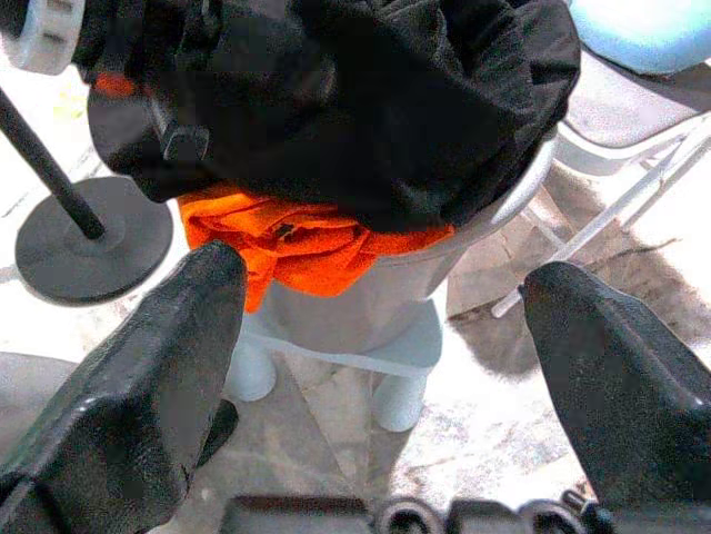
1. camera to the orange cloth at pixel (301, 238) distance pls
251 mm
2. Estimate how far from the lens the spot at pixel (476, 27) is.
325 mm
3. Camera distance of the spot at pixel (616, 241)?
1005 mm
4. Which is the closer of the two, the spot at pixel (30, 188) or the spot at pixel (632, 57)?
The spot at pixel (632, 57)
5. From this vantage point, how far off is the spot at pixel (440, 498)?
732 mm
